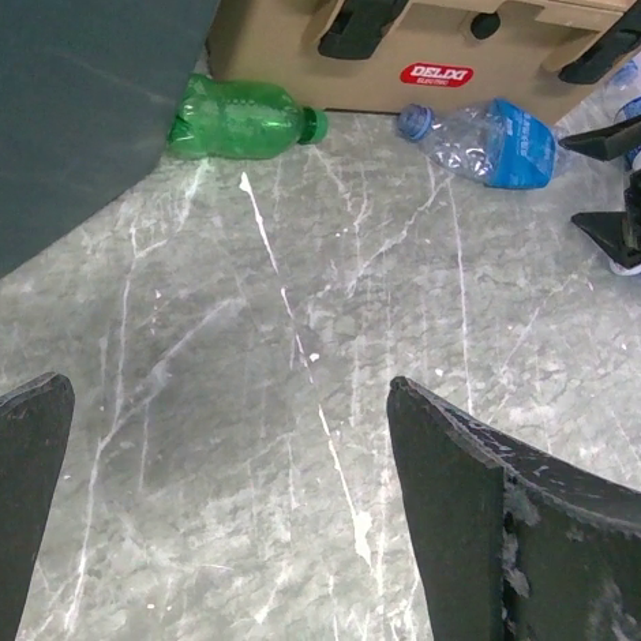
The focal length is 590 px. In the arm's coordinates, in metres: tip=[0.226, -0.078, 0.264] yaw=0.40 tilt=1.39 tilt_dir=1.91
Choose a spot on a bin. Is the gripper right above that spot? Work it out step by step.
Bin: pixel (371, 48)
Going straight down, the gripper lands at: (114, 529)
Error right in the image: about 0.143 m
Error up in the image: about 0.352 m
Image right, in the arm's axes = (cos(yaw), sin(yaw)) = (cos(0.40), sin(0.40)) = (0.921, 0.389)
Image up, in the arm's axes = (-sin(yaw), cos(yaw)) = (-0.389, 0.921)
Move = error right * image right + error up * image up = 0.143 * (0.921, 0.389) + 0.352 * (-0.389, 0.921) = (-0.005, 0.380) m
Target = tip + move = (0.226, -0.078) + (-0.005, 0.380) = (0.221, 0.302) m
Length of the move = sqrt((-0.005)^2 + 0.380^2) = 0.380 m
Lined up (within 0.02 m)? 0.380 >= 0.02, so no
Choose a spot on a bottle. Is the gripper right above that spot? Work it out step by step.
Bottle: pixel (239, 122)
Going straight down, the gripper lands at: (114, 529)
Error right in the image: about 0.057 m
Error up in the image: about 0.311 m
Image right, in the arm's axes = (cos(yaw), sin(yaw)) = (cos(0.40), sin(0.40)) = (0.921, 0.389)
Image up, in the arm's axes = (-sin(yaw), cos(yaw)) = (-0.389, 0.921)
Move = error right * image right + error up * image up = 0.057 * (0.921, 0.389) + 0.311 * (-0.389, 0.921) = (-0.068, 0.309) m
Target = tip + move = (0.226, -0.078) + (-0.068, 0.309) = (0.158, 0.231) m
Length of the move = sqrt((-0.068)^2 + 0.309^2) = 0.316 m
Lined up (within 0.02 m)? 0.316 >= 0.02, so no
